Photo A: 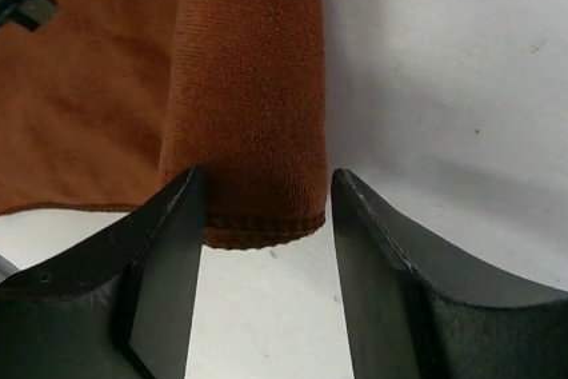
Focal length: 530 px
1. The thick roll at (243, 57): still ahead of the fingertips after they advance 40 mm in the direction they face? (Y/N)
N.
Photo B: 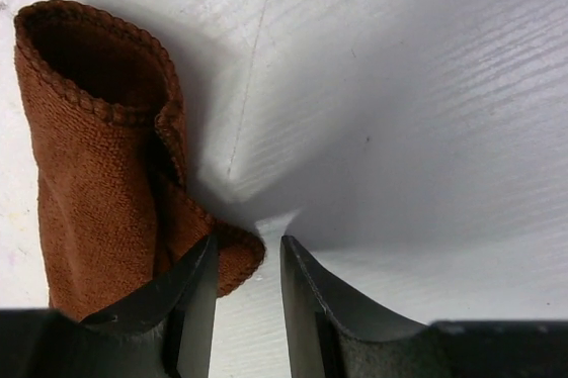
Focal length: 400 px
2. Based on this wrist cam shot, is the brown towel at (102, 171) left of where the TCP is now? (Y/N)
Y.
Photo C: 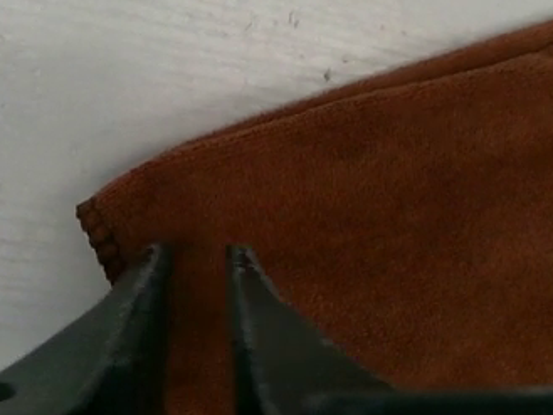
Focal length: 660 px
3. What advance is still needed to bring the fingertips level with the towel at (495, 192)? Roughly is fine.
Close to 31 mm.
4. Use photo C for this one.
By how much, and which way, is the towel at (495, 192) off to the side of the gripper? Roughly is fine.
Estimate: 81 mm to the right.
